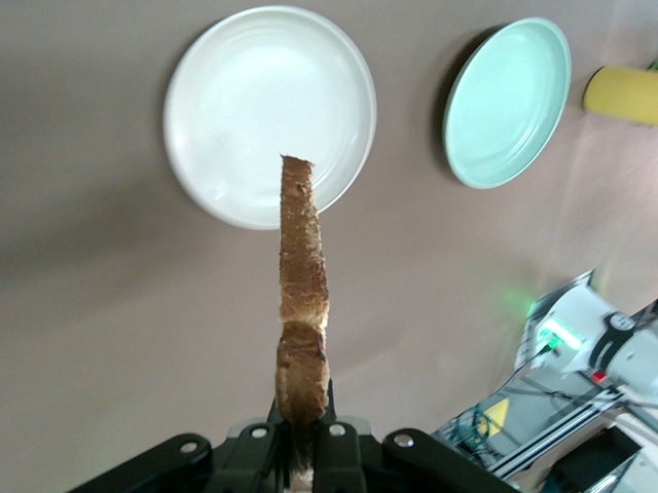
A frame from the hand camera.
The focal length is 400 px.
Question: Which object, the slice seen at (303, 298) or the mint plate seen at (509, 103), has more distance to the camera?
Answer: The mint plate is deeper.

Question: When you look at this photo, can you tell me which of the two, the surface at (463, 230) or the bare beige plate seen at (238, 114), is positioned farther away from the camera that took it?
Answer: I think the surface at (463, 230).

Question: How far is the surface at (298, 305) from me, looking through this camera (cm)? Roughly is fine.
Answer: Maybe 14 centimetres.

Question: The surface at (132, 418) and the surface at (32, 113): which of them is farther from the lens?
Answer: The surface at (132, 418) lies farther out.

